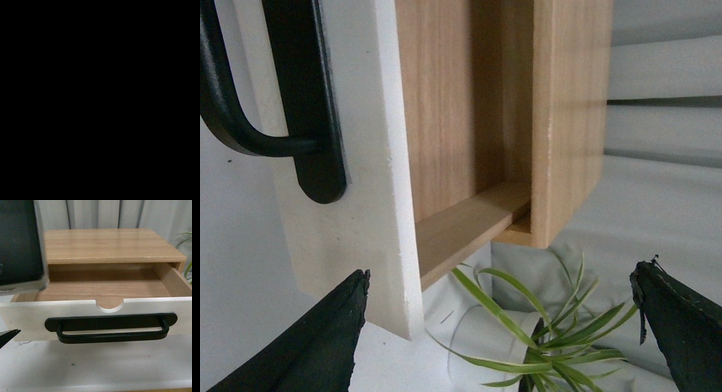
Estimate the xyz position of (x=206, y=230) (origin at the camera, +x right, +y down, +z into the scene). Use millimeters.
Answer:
(-183, 21, 231)

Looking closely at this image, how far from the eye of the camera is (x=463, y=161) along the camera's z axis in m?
0.275

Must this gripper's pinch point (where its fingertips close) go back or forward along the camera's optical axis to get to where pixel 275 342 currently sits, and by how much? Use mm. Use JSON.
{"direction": "back", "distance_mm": 30}

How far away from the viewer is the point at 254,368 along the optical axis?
6.3cm

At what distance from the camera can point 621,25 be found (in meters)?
0.421

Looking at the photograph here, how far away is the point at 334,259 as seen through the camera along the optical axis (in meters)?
0.137

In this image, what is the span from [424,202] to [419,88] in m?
0.080

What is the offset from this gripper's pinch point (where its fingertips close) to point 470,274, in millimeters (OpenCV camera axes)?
(10, 112, 485)

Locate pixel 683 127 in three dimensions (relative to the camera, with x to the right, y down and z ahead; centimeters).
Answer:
(28.1, -9.1, 40.7)

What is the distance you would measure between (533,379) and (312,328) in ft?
1.804

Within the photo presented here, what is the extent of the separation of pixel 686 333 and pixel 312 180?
5.08 inches

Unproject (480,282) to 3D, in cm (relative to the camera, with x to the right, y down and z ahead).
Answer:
(3.6, 15.7, 61.6)

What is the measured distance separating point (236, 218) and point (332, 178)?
180mm

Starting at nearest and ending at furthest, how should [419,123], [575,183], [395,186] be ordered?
[395,186] → [419,123] → [575,183]

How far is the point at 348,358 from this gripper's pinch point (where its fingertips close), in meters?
0.045

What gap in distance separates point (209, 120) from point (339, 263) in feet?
0.226

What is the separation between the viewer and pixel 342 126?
0.112m

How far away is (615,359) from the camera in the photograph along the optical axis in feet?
1.757

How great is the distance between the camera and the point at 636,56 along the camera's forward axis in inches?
16.18

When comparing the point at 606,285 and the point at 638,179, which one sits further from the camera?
the point at 606,285

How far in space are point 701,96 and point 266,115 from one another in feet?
1.514

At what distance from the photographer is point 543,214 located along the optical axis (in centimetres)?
21.4

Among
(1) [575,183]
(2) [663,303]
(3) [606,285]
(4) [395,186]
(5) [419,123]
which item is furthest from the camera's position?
(3) [606,285]

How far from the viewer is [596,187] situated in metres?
0.493

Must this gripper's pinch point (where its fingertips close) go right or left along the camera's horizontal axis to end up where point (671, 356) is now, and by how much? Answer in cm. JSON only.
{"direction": "right", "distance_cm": 4.8}
